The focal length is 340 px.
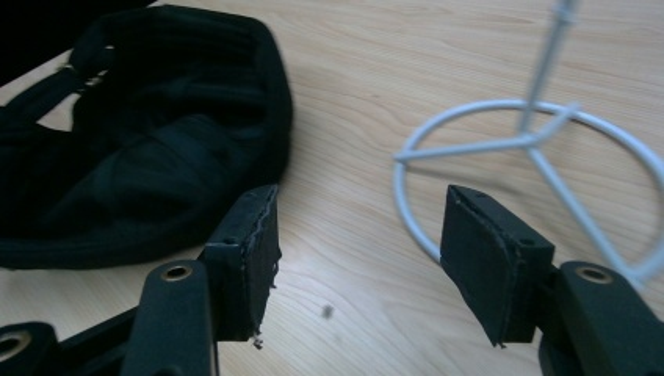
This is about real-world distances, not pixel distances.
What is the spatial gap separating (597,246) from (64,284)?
28.4 centimetres

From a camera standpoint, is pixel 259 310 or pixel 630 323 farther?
pixel 259 310

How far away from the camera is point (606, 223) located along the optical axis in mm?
163

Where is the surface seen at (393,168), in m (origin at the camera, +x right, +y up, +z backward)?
(0.038, 0.012, -0.209)

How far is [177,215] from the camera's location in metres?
0.195

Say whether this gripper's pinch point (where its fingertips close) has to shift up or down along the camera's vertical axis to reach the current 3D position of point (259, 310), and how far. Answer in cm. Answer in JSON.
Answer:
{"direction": "down", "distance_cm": 2.2}

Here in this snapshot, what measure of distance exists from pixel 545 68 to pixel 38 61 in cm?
59.3

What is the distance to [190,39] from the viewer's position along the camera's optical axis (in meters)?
0.242

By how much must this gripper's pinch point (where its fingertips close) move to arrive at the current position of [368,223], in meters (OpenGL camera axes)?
(0.012, -0.013, -0.075)

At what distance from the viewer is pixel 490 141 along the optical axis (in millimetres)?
205

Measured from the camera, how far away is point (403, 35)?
308mm

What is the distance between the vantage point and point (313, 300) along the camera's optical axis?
0.165 meters

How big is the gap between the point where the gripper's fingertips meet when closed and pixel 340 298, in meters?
0.069

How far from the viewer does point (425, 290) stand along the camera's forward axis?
15.8cm

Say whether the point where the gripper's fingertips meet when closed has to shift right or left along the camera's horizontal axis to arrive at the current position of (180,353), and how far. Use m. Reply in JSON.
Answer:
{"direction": "left", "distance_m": 0.030}

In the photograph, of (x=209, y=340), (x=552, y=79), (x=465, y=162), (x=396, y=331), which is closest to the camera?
(x=209, y=340)

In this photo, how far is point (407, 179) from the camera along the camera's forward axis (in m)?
0.201

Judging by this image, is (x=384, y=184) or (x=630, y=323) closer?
(x=630, y=323)

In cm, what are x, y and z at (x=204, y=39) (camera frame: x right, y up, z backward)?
(-9.0, 10.5, -24.1)

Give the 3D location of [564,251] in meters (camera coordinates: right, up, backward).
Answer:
(0.109, -0.030, -0.158)

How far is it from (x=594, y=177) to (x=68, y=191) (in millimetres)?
315

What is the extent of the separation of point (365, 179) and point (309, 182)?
0.035m

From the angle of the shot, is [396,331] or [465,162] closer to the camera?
[396,331]

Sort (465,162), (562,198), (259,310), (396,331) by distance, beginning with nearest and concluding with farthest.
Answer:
(259,310) < (396,331) < (562,198) < (465,162)

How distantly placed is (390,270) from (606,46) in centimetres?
23.9

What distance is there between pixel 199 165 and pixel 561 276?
0.605ft

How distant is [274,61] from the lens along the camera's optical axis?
0.212 meters
